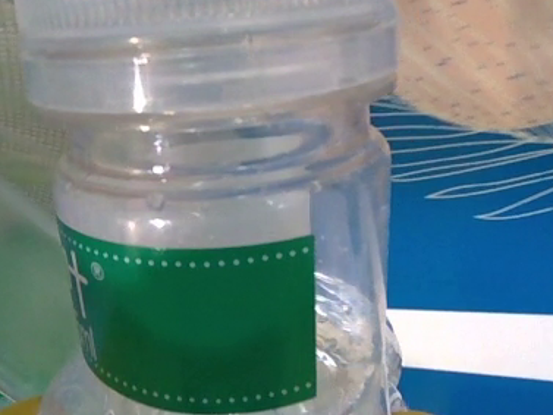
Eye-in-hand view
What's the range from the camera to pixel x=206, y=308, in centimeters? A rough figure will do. 7 cm.
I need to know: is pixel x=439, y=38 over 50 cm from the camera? Nope.
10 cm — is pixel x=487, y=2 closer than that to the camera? Nope.
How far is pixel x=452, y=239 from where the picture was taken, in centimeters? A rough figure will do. 47 cm.
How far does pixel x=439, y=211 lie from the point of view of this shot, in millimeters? 451 mm.
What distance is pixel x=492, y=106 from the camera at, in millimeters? 362 mm.
